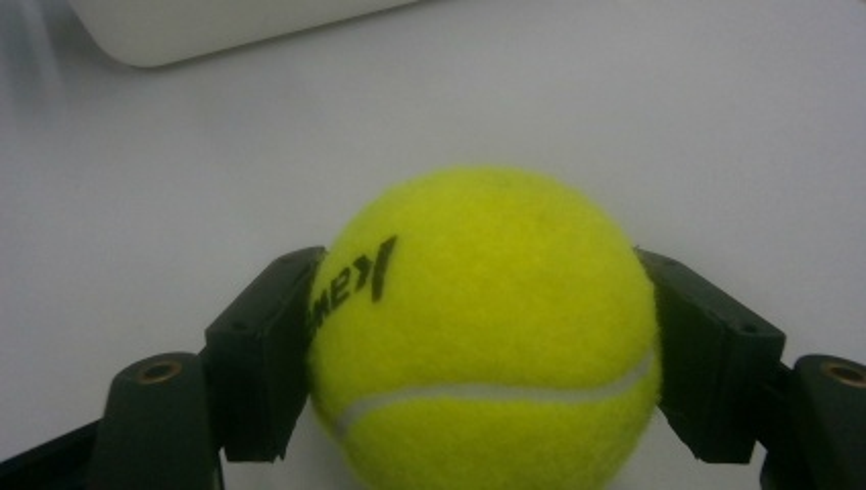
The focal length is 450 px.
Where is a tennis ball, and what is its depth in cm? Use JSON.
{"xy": [485, 372], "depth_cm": 6.2}
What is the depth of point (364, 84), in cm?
19.3
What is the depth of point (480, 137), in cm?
17.8
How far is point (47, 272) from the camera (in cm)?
13.5
